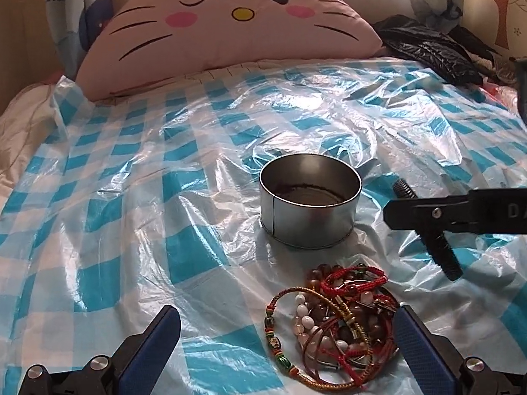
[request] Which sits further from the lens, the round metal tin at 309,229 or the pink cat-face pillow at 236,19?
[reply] pink cat-face pillow
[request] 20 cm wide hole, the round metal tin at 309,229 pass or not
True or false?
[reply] true
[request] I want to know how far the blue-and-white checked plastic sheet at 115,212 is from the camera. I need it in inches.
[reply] 10.5
